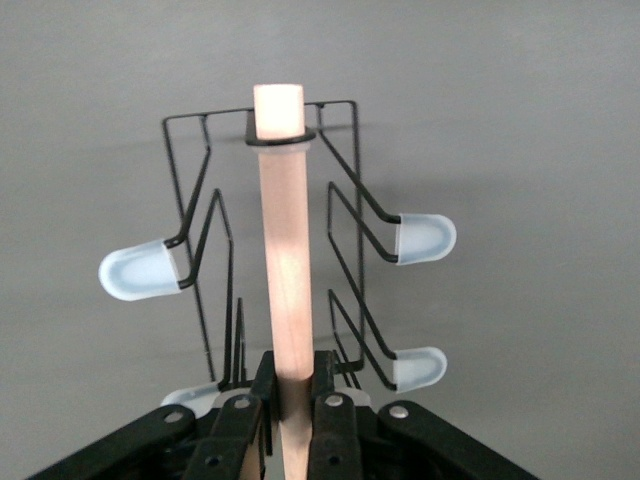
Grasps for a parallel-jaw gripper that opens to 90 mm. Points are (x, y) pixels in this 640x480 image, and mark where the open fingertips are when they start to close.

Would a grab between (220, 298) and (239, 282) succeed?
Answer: No

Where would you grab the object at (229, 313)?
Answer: [[216, 291], [243, 290]]

